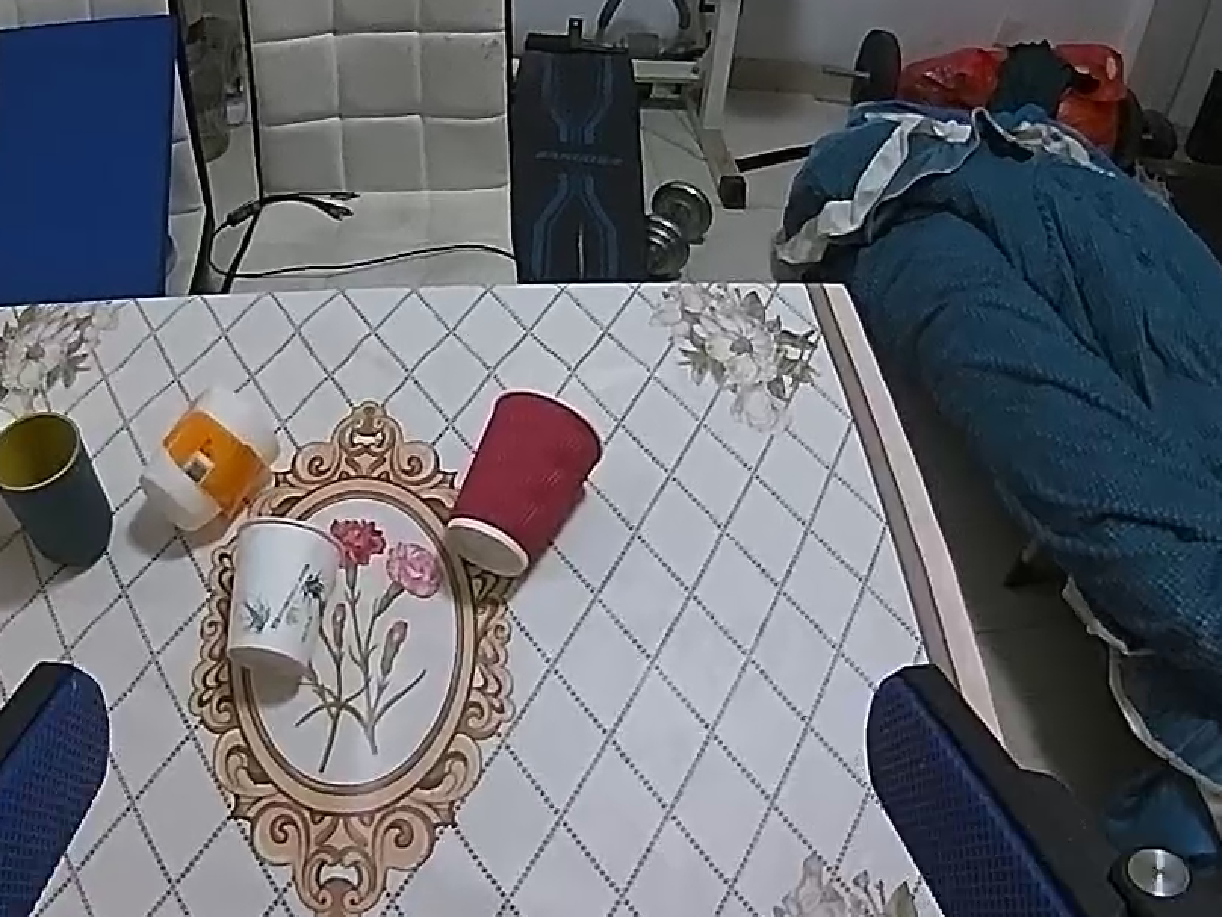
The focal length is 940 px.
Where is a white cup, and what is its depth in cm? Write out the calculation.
Position in the image: (286, 563)
Edges: (230, 602), (322, 609)
Size in pixels = √((322 − 230)² + (609 − 602)²) = 92 px
Actual size ≈ 6.0 cm
Depth = focal length × actual size / size in pixels = 940 × 6.0 / 92 = 61.3 cm
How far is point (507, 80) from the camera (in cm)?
136.1
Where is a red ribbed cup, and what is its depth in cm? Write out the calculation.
Position in the image: (531, 466)
Edges: (487, 571), (559, 403)
Size in pixels = √((559 − 487)² + (571 − 403)²) = 183 px
Actual size ≈ 12.7 cm
Depth = focal length × actual size / size in pixels = 940 × 12.7 / 183 = 65.2 cm
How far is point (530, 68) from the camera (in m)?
2.188
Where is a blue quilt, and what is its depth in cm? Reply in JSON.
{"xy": [1212, 509], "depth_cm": 102.5}
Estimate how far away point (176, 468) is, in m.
0.637
